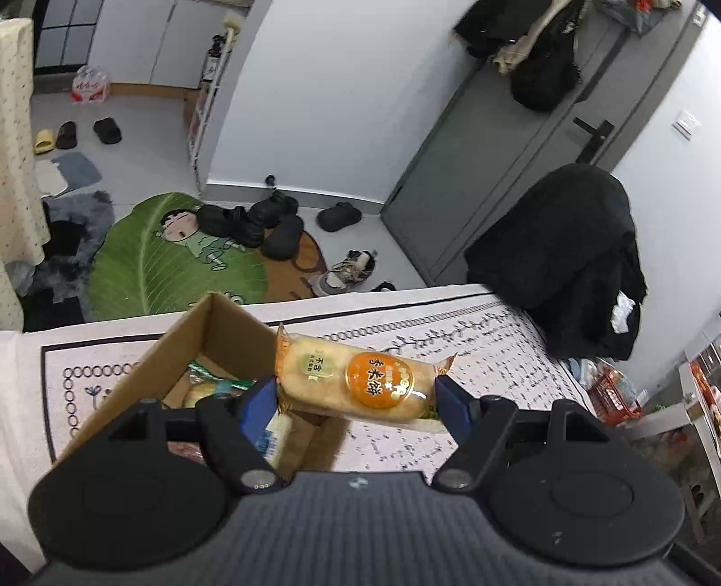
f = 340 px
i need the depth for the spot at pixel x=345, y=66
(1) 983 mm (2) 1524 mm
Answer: 1
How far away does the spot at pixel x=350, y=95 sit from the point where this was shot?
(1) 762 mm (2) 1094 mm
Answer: 2
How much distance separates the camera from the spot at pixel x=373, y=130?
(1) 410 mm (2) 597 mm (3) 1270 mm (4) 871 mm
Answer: 3
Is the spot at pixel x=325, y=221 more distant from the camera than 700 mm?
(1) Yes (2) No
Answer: 1
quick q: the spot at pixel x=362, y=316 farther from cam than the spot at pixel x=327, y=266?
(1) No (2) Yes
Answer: 1
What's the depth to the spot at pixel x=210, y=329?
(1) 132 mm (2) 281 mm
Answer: 2
